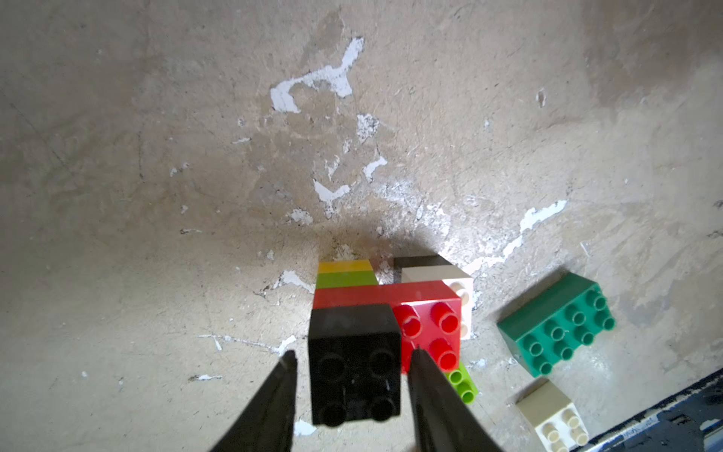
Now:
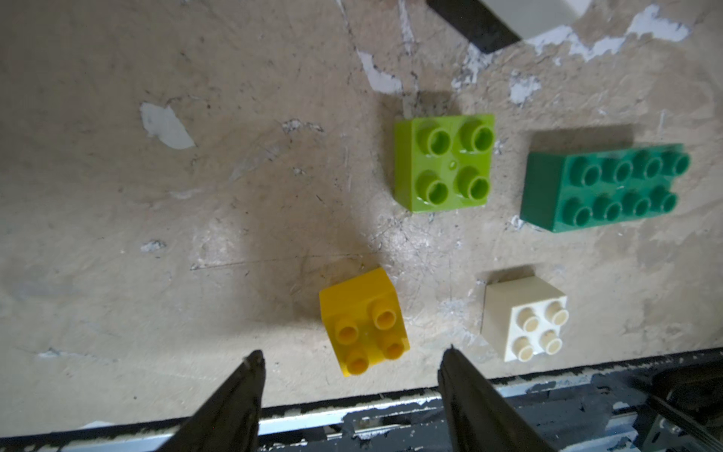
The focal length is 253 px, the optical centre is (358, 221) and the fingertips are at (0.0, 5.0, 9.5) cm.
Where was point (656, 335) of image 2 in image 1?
[702, 358]
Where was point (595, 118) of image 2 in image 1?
[531, 279]
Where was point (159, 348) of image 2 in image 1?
out of view
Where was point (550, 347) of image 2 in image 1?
[579, 439]
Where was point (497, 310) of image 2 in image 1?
[531, 422]
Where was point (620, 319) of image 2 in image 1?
[653, 365]
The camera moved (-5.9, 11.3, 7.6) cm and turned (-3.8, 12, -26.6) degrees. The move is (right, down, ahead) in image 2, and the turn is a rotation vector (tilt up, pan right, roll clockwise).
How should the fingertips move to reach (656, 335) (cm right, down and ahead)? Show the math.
In image 1: (702, 358)
Lens distortion: small
Without the rotation = (702, 358) rotated by (3.8, -12, 26.6) degrees = (508, 412)
Disparity in x = 508 − 656 = -148 px
Pixels from centre = 508 − 358 = 150 px
Depth = (focal length × move right − pixels from centre × move ahead) ÷ disparity = (253 × (-5.9) − 150 × 7.6) ÷ (-148) = (-1492.7 − 1140) ÷ (-148) = -2632.7 ÷ (-148) = 17.8 cm
Right of the camera ≈ 21.0 cm
Down from the camera ≈ 7.5 cm
Offset = (right, down, depth) − fingertips = (21.0, 7.5, 17.8) − (0.0, 5.0, 9.5) = (21.0, 2.5, 8.3) cm
If I closed now, would that point be between the fingertips? no
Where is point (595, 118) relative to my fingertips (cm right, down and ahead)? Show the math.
In image 1: (531, 279)
Lens distortion: small
Without the rotation = (531, 279) rotated by (3.8, -12, 26.6) degrees = (427, 309)
Disparity in y = 309 − 118 = 191 px
Pixels from centre = 309 − 221 = 88 px
Depth = (focal length × move down − pixels from centre × move ahead) ÷ disparity = (253 × 11.3 − 88 × 7.6) ÷ 191 = (2858.9 − 668.8) ÷ 191 = 2190.1 ÷ 191 = 11.5 cm
Right of the camera ≈ 10.8 cm
Down from the camera ≈ -4.4 cm
Offset = (right, down, depth) − fingertips = (10.8, -4.4, 11.5) − (0.0, 5.0, 9.5) = (10.8, -9.4, 2.0) cm
If I closed now, would that point be between the fingertips? no
